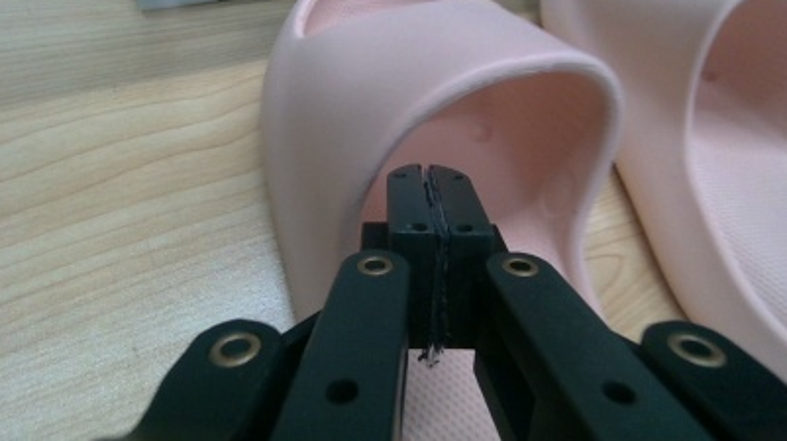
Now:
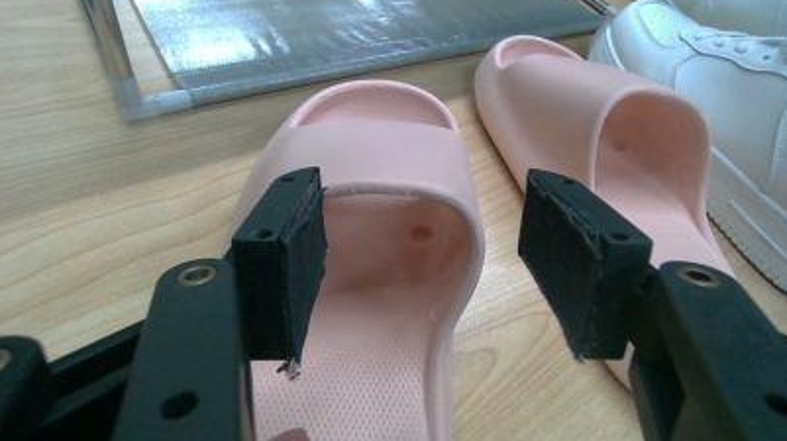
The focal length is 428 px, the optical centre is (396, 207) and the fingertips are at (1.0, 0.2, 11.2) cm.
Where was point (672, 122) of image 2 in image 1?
out of view
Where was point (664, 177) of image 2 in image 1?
[766, 112]
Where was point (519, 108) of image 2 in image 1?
[601, 27]
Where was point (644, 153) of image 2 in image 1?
[742, 83]
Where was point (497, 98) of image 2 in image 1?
[572, 15]
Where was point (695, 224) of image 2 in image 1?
out of view
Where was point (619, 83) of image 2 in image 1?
out of view
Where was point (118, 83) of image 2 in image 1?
out of view
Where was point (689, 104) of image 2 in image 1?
out of view
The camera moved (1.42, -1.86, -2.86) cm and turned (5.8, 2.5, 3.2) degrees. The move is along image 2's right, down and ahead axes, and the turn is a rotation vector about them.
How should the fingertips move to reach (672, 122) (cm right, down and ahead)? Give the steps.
Same point in image 1: out of view, so can't triangulate
Depth by eye: about 23.8 cm
Right of the camera: about 15.5 cm
Down from the camera: about -4.8 cm
Offset = (right, down, depth) - fingertips = (15.5, -4.8, 23.8) - (1.0, 0.2, 11.2) = (14.5, -5.0, 12.6) cm
Between the fingers? no
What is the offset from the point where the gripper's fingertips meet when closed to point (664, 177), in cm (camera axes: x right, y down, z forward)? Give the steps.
Same point in image 1: (766, 112)
Lens distortion: small
With the camera's turn undone = (766, 112) rotated by (-5.8, -2.5, -3.2) degrees = (724, 140)
Shift in x = 724 - 664 = 60 px
Pixels from centre = 724 - 396 = 328 px
Depth = (focal length * move right - pixels from centre * move ahead) / shift = (428 * 1.42 - 328 * (-2.86)) / 60 = (607.76 - (-938.08)) / 60 = 1545.84 / 60 = 25.8 cm
Right of the camera: about 16.3 cm
Down from the camera: about -1.9 cm
Offset = (right, down, depth) - fingertips = (16.3, -1.9, 25.8) - (1.0, 0.2, 11.2) = (15.3, -2.1, 14.6) cm
Between the fingers? no
